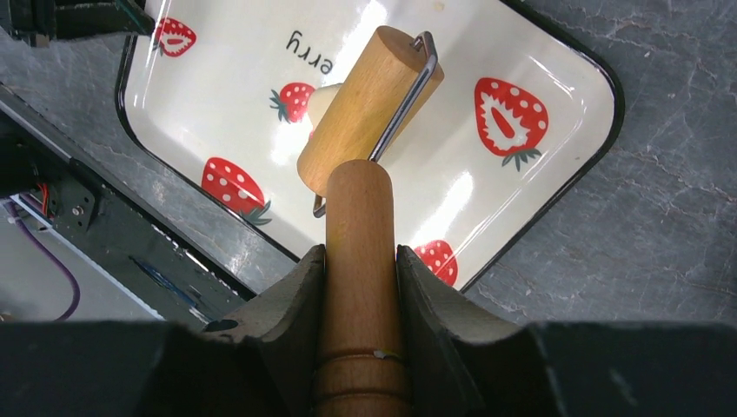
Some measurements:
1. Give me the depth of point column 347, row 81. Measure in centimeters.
It's about 18.6 centimeters away.
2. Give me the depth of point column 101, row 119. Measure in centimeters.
Roughly 38.4 centimeters from the viewpoint.
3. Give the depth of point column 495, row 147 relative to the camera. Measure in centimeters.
27.3 centimeters, roughly.
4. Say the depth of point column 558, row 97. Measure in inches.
Point column 558, row 97 sits about 9.8 inches away.
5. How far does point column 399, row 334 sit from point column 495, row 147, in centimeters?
roughly 20.1 centimeters
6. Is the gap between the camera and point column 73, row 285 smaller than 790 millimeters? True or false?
True
